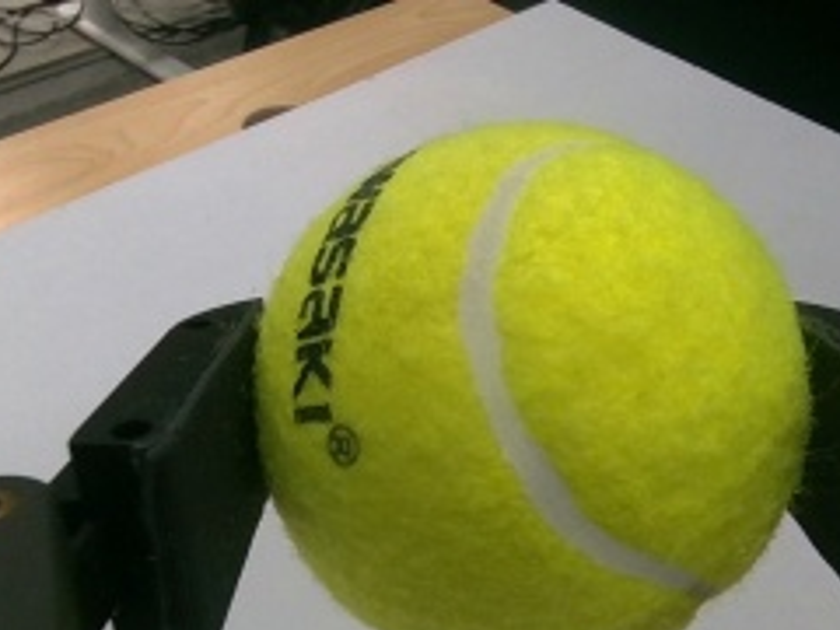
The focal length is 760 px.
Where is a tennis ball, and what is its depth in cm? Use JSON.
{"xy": [530, 362], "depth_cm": 7.4}
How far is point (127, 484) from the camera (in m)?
0.073
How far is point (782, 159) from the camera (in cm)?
46.3
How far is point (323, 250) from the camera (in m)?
0.086
